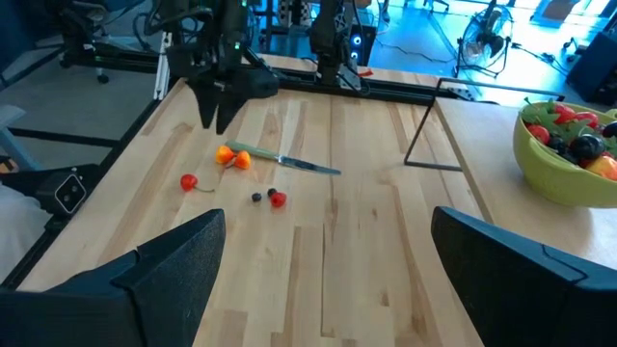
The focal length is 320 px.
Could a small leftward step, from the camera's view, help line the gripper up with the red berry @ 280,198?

yes

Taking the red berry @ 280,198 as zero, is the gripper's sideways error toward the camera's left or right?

right

